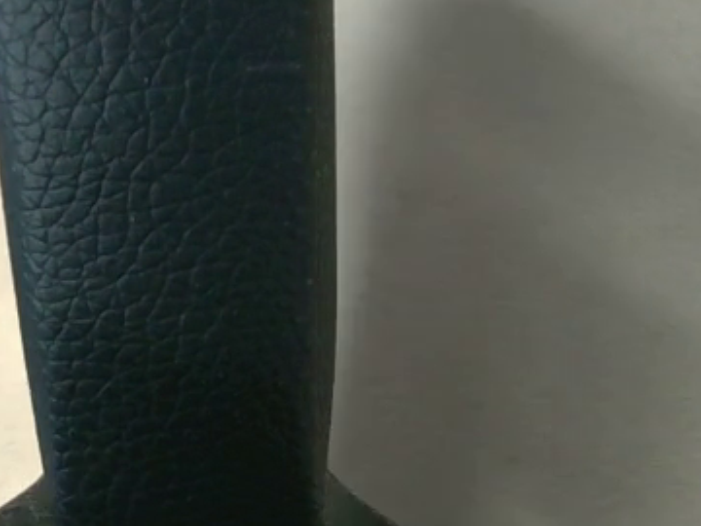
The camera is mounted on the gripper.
What distance is the point at <184, 523> from the camera at? roughly 7.4 centimetres
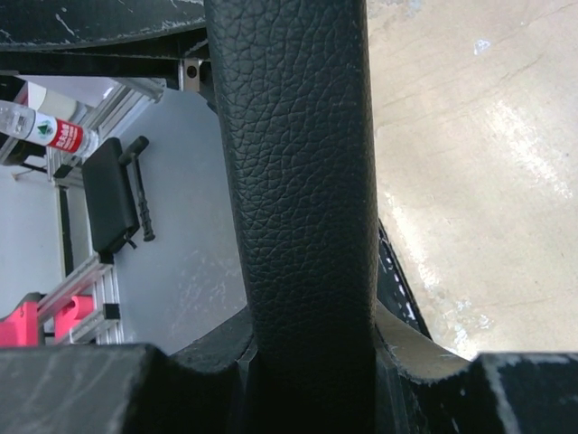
What distance is the point at <4, 259> from the camera at? roughly 245.1 centimetres
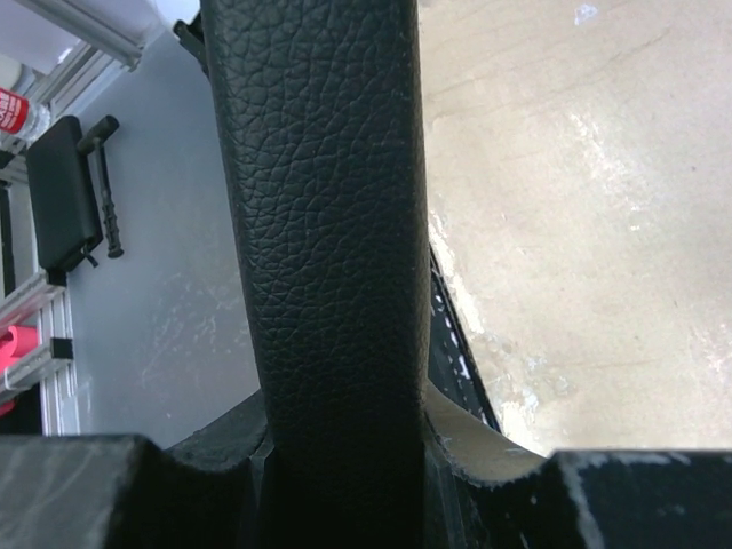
What distance is the point at <574, 129> from the camera at? roughly 36.8 centimetres
